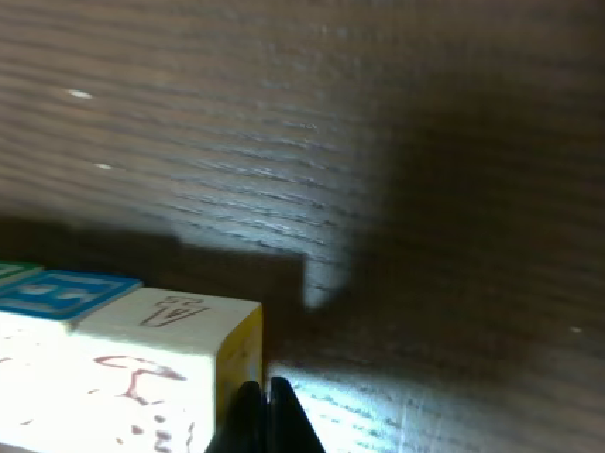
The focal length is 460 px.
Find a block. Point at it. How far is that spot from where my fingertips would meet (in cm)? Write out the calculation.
Where the fingertips would meet: pixel (255, 419), depth ≈ 9.5 cm
Block: pixel (165, 353), depth ≈ 7.8 cm
Forward = object depth − fingertip depth = 7.8 − 9.5 = -1.7 cm
Right of the fingertips ≈ -1.5 cm
Down from the fingertips ≈ -1.7 cm
Straight-line distance = √(forward² + right² + down²) = √((-1.7)² + (-1.5)² + (-1.7)²) = 2.8 cm
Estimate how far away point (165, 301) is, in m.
0.10
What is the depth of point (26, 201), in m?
0.12
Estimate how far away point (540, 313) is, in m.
0.09
